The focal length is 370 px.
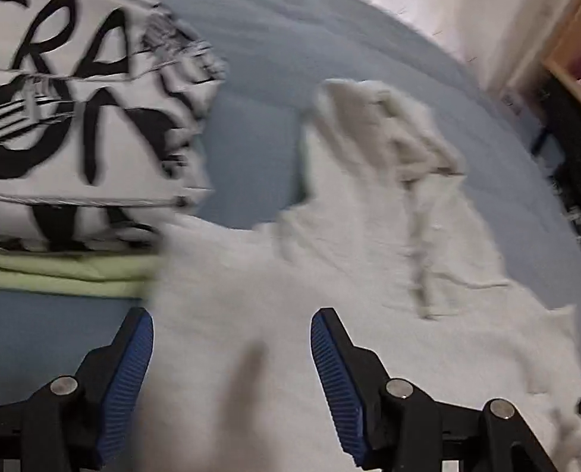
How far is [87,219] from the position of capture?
0.548 feet

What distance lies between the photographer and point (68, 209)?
159 mm

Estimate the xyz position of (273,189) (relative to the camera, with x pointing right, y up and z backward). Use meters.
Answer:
(-0.014, 0.039, -0.310)

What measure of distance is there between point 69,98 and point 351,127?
24.9cm

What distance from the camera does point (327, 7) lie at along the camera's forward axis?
765 millimetres

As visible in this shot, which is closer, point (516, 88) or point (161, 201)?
point (161, 201)

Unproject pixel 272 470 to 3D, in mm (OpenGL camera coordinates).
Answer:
(-4, -123, -164)

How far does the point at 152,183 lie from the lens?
0.185m

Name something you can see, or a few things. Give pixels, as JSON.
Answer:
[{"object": "hoodie", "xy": [349, 327]}]

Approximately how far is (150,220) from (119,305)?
2.41 inches

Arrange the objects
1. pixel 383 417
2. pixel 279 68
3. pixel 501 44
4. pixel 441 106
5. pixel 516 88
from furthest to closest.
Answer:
pixel 516 88 > pixel 501 44 > pixel 441 106 > pixel 279 68 > pixel 383 417

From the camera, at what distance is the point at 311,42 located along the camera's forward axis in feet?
1.824

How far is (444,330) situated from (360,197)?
0.140 meters

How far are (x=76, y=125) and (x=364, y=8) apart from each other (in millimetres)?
1001

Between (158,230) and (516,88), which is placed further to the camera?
(516,88)

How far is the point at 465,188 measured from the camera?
496 mm

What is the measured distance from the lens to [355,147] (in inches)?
13.43

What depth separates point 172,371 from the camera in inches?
6.89
